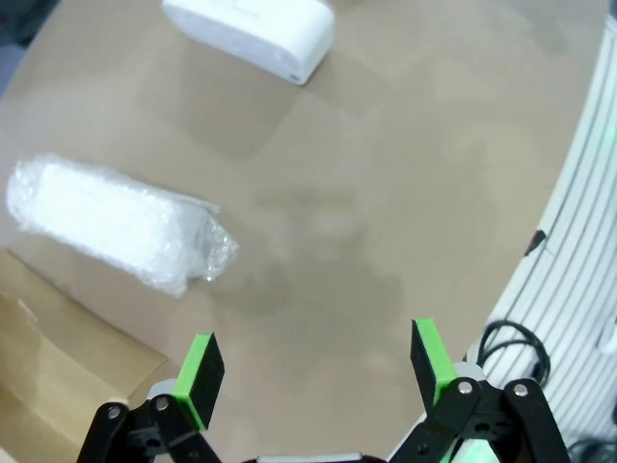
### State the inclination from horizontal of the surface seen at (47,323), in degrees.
87 degrees

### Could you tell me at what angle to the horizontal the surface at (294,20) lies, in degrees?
2 degrees

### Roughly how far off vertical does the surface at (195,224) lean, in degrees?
4 degrees

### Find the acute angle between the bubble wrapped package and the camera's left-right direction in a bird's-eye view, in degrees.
20 degrees

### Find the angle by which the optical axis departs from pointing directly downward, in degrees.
1 degree

